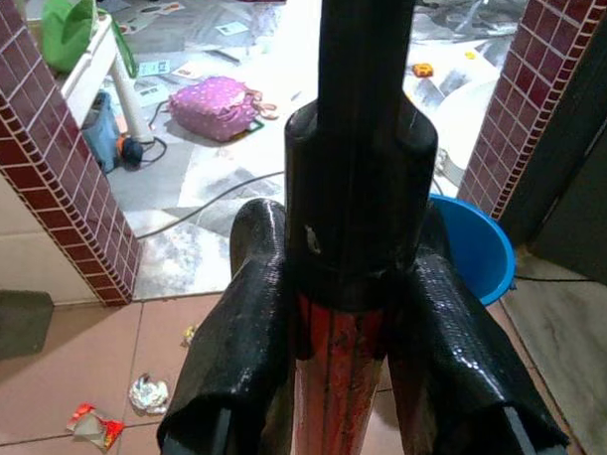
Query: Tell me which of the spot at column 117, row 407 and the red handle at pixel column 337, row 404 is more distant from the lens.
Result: spot at column 117, row 407
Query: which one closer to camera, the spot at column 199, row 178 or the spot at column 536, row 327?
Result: spot at column 536, row 327
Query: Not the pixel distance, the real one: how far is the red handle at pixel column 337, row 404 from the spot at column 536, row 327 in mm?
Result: 936
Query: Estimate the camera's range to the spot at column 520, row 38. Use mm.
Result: 760
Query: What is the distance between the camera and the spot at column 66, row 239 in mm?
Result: 792
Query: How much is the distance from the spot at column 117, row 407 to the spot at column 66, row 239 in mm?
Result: 342
